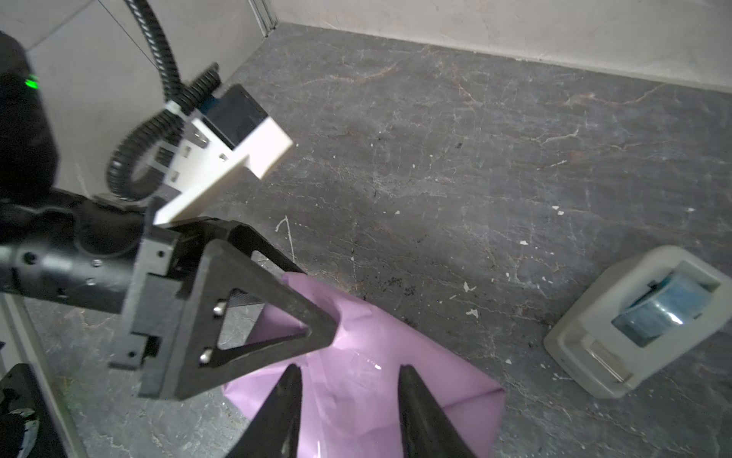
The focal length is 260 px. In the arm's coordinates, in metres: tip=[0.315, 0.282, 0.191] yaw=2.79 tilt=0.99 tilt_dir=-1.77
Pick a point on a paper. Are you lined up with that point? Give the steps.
Paper: at (376, 401)
Going straight down, the gripper lands at: (367, 377)
Gap right in the image ≈ 0.004 m
Gap up in the image ≈ -0.009 m
Image right, in the arm's axes = (cos(yaw), sin(yaw)) = (cos(2.79), sin(2.79)) = (-0.939, 0.344)
Image up, in the arm's axes = (-sin(yaw), cos(yaw)) = (-0.344, -0.939)
Move = gap right × image right + gap up × image up = 0.004 × (-0.939, 0.344) + (-0.009) × (-0.344, -0.939) = (-0.001, 0.010) m
Goal = tip + move = (0.315, 0.282) + (-0.001, 0.010) = (0.314, 0.292) m
Distance to move = √((-0.001)² + 0.010²) = 0.010 m
Lined up (within 0.02 m)? 0.010 < 0.02, so yes
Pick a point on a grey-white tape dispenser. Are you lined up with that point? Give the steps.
Grey-white tape dispenser: at (634, 322)
Going straight down, the gripper lands at: (367, 377)
Gap right in the image ≈ 0.186 m
Gap up in the image ≈ 0.034 m
Image right, in the arm's axes = (cos(yaw), sin(yaw)) = (cos(2.79), sin(2.79)) = (-0.939, 0.344)
Image up, in the arm's axes = (-sin(yaw), cos(yaw)) = (-0.344, -0.939)
Move = gap right × image right + gap up × image up = 0.186 × (-0.939, 0.344) + 0.034 × (-0.344, -0.939) = (-0.186, 0.032) m
Goal = tip + move = (0.315, 0.282) + (-0.186, 0.032) = (0.129, 0.314) m
Distance to move = √((-0.186)² + 0.032²) = 0.189 m
Lined up (within 0.02 m)? 0.189 ≥ 0.02, so no
